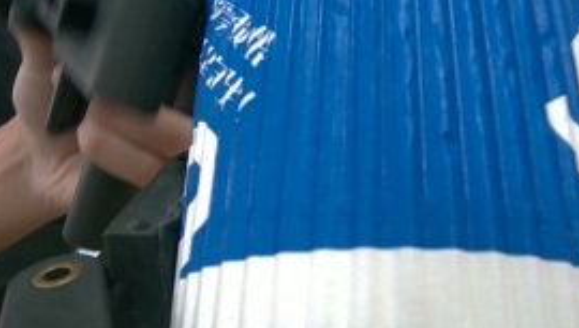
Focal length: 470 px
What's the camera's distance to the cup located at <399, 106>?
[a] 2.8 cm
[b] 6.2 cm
b
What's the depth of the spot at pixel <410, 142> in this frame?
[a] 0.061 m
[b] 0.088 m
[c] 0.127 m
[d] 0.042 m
a
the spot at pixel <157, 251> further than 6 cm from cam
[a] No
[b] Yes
b
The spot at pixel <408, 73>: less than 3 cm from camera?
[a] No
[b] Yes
a
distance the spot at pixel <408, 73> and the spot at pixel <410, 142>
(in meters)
0.010 m
